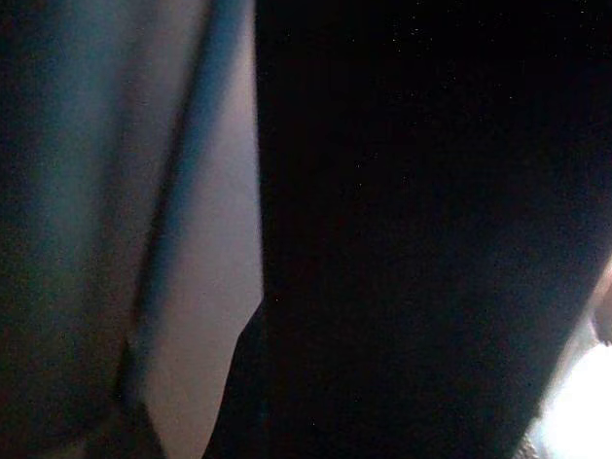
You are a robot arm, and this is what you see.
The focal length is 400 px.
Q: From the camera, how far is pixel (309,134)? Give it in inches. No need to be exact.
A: 2
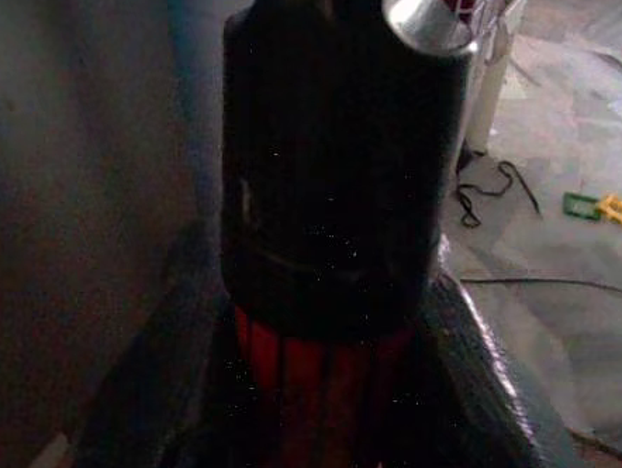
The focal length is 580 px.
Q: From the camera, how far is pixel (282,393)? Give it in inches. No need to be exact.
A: 3
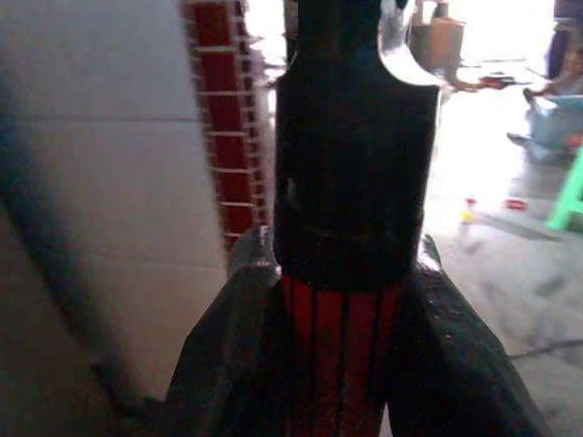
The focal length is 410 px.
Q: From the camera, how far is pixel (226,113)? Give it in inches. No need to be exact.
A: 19
